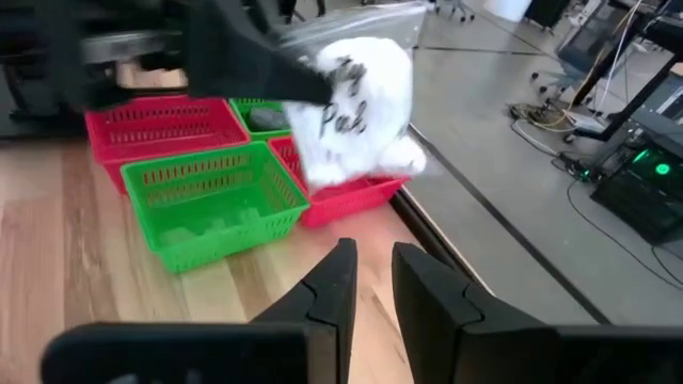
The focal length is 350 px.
If we only count the gripper's forward direction, how far is the red basket at pixel (364, 193) from the fingertips?
=> Roughly 27.8 cm
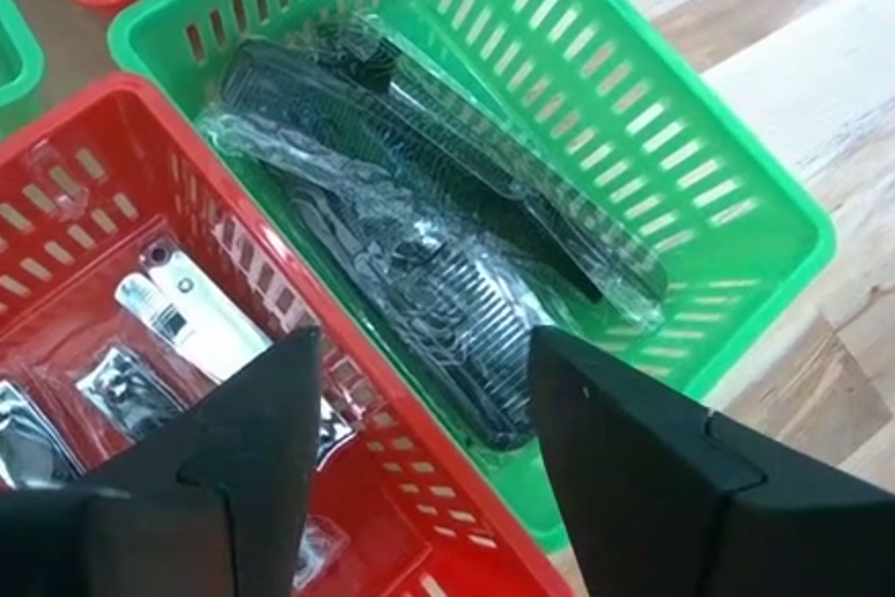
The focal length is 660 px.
If we only count the gripper's forward direction, how far is the red basket at pixel (107, 176) from the fingertips?
=> Roughly 6.4 cm
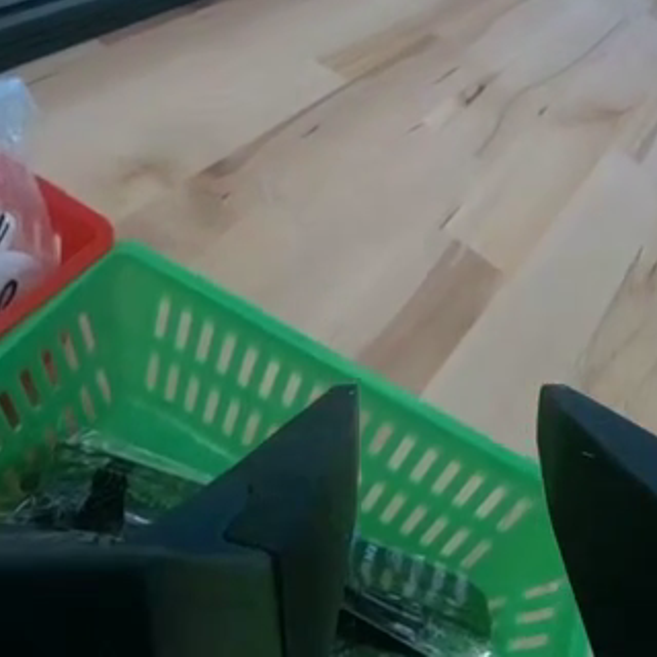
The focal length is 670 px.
If we only count the gripper's forward direction, how far is the red basket at pixel (81, 224) from the fingertips?
=> Roughly 7.8 cm
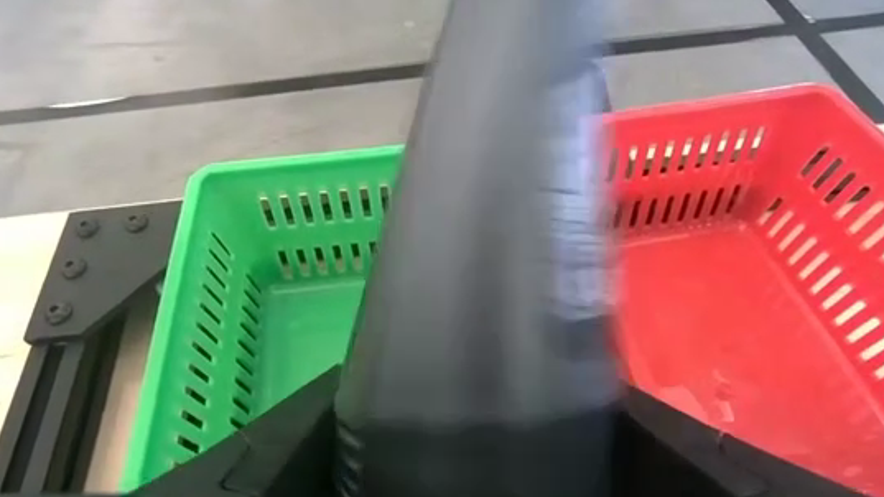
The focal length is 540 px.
If we only count the gripper's forward direction, how far is the red basket at pixel (777, 219) from the fingertips?
=> Roughly 10.7 cm
